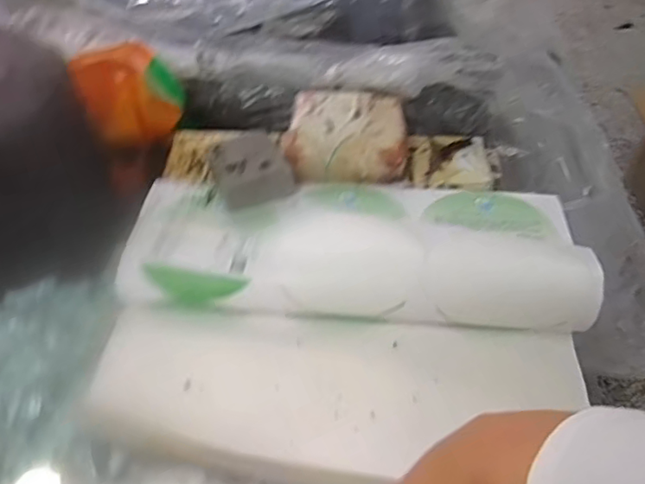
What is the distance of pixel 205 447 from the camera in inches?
21.20

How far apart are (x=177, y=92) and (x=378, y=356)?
42.6cm

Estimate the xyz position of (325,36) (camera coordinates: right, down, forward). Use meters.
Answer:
(0.005, -0.319, 0.885)

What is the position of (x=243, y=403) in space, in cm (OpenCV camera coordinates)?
(-7.7, 15.7, 55.5)

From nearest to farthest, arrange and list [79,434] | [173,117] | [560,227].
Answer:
[79,434]
[560,227]
[173,117]

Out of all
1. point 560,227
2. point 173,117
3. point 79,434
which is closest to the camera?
point 79,434

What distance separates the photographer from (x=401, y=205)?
0.670 metres

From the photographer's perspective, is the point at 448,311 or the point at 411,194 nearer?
the point at 448,311

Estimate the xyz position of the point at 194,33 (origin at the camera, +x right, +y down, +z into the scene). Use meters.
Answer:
(-0.184, -0.299, 0.815)

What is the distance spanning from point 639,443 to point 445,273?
1.105 ft

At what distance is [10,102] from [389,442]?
48.1 cm

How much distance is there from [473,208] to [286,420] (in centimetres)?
32.2

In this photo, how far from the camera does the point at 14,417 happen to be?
0.540 m

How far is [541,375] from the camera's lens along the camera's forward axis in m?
0.573

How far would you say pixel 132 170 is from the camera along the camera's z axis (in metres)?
0.809

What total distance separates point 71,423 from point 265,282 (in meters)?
0.229

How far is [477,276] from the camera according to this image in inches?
23.14

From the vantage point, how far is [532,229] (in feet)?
2.145

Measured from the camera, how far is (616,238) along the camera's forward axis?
898mm

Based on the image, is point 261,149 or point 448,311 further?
point 261,149

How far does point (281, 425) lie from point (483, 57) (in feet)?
1.778

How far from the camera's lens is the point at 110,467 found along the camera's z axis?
52.7 cm

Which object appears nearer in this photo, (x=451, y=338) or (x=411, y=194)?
(x=451, y=338)
